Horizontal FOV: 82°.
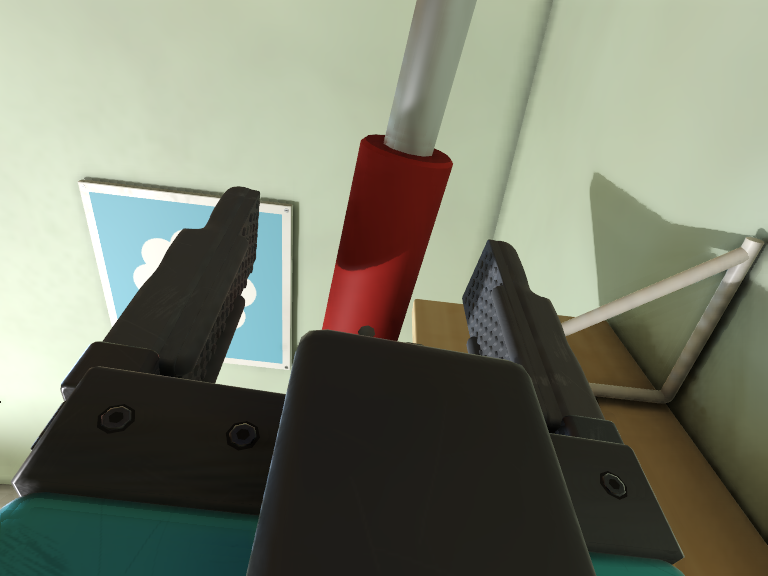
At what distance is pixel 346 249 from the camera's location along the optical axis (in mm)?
127

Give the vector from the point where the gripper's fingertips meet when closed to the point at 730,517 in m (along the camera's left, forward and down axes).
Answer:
(-0.212, 0.107, 0.151)

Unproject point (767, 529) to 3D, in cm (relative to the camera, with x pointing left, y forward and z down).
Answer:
(-22.1, 25.5, 13.9)

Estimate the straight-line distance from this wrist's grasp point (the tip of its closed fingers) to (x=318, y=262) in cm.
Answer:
84.8

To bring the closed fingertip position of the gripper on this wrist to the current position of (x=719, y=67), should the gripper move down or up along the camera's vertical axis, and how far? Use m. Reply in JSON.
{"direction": "up", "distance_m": 0.153}

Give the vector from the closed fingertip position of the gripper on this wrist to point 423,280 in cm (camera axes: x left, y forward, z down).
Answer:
(-9.5, 84.8, -0.3)

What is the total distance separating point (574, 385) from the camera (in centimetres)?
10.5

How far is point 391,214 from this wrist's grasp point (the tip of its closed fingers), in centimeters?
4.2

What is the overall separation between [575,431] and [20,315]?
4.515 ft

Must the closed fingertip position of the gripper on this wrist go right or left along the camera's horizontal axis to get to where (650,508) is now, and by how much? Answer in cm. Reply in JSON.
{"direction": "right", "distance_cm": 4.9}

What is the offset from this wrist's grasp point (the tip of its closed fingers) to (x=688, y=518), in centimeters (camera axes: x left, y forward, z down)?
(-18.4, 10.3, 15.0)

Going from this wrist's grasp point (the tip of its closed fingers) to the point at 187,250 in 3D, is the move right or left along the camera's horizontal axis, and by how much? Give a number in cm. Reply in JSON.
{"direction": "left", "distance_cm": 4.4}

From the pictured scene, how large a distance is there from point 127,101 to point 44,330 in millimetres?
653

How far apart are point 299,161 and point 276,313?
36.2 cm

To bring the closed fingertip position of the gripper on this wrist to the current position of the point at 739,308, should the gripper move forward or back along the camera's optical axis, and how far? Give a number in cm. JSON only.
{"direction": "forward", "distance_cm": 13.5}

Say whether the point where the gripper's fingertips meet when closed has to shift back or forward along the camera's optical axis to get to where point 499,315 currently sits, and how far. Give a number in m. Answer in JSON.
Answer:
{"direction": "back", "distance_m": 0.032}

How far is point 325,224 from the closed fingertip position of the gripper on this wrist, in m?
0.808

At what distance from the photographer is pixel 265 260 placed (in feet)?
3.206

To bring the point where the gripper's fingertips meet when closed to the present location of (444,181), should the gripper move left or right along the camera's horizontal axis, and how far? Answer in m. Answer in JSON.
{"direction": "right", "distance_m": 0.021}

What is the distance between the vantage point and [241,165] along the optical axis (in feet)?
2.926
